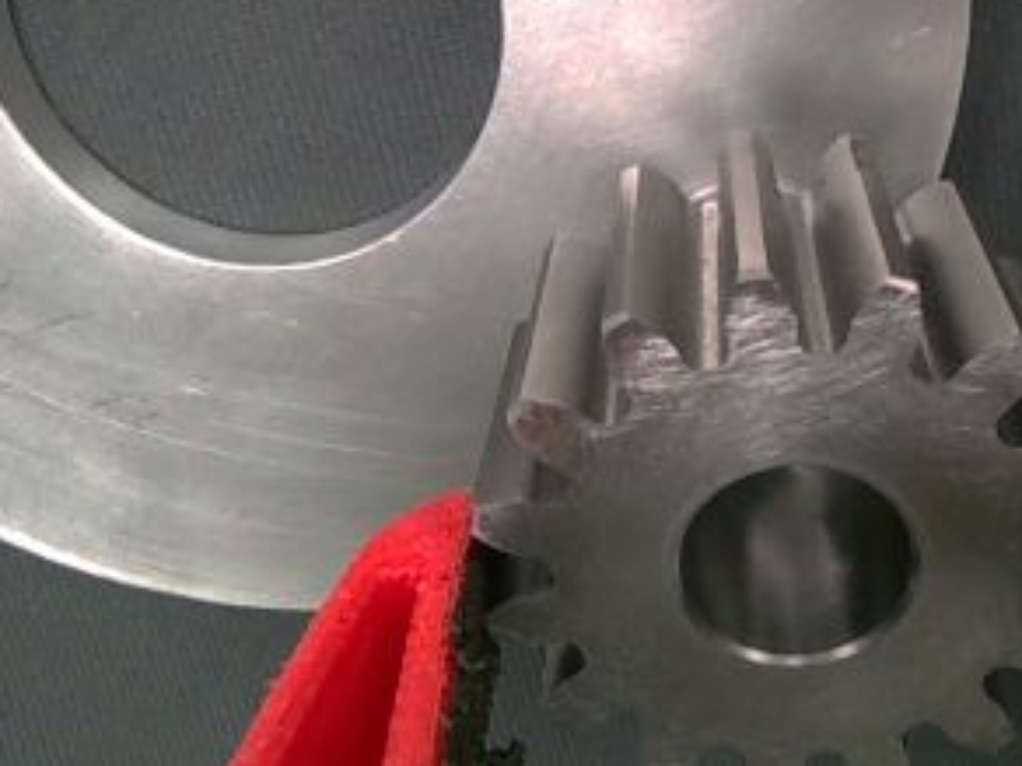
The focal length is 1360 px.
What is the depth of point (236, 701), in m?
0.165
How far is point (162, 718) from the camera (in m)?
0.166
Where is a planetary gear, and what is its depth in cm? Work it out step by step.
Position in the image: (796, 519)
Edges: (748, 134), (828, 751)
Span in pixels = sqrt((828 - 748)**2 + (751 - 134)**2) = 622 px
Actual span ~ 4.3 cm
Depth = focal length * actual span / span in pixels = 1360 * 4.3 / 622 = 9.4 cm
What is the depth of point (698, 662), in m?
0.089
